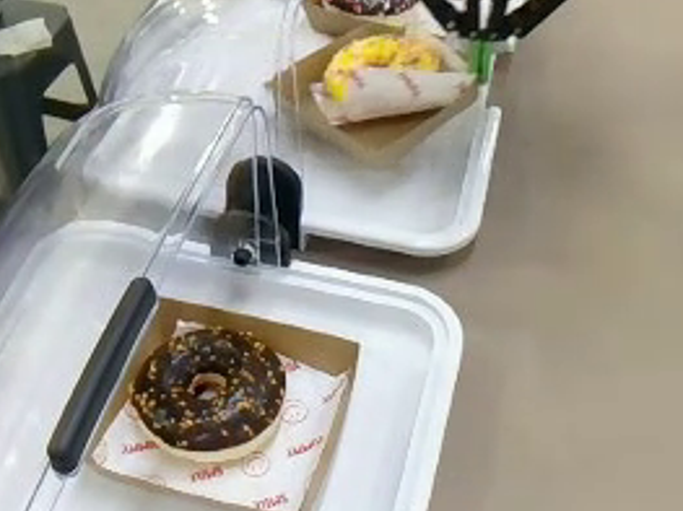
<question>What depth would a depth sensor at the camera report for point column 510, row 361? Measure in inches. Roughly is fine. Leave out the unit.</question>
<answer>25</answer>
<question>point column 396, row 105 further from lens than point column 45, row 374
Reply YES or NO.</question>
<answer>YES.</answer>
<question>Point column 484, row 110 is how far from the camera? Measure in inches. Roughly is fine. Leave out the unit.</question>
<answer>31</answer>
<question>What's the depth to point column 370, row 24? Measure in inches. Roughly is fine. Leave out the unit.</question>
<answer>33</answer>
